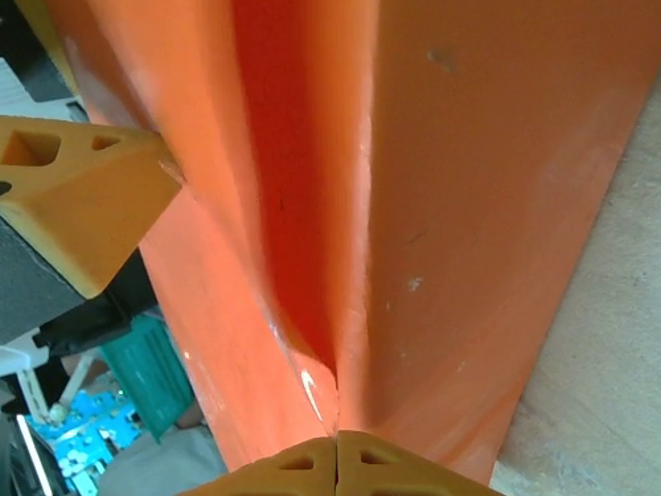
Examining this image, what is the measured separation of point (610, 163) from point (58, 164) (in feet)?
0.373

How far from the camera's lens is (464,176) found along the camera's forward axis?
7.9cm

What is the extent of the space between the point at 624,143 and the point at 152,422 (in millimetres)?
1064

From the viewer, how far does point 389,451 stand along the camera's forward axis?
8.1 cm

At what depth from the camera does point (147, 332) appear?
91.1 centimetres

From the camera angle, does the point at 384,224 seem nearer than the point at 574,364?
Yes

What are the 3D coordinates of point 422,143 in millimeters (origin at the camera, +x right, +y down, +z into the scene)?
(12, -14, 70)

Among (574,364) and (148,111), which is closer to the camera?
(148,111)

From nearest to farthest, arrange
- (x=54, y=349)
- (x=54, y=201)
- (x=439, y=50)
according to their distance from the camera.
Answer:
1. (x=439, y=50)
2. (x=54, y=201)
3. (x=54, y=349)

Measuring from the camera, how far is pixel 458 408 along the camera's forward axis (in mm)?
137

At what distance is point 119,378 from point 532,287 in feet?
3.022

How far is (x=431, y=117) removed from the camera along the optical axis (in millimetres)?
69

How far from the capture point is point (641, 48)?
0.087m

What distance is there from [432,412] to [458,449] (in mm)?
41

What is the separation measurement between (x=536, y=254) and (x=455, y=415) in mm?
53

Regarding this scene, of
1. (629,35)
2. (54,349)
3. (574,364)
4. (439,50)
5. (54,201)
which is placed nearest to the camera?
(439,50)

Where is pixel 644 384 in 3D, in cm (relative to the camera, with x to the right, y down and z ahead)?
(7.9, 3.4, 12.8)

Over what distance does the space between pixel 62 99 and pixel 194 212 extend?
12.7 cm

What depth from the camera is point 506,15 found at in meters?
0.066

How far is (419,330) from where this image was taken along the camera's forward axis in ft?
0.322

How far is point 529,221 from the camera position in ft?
0.330

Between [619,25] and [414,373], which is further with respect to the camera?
[414,373]

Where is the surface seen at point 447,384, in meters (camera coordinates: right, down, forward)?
(0.028, 0.033, 0.122)
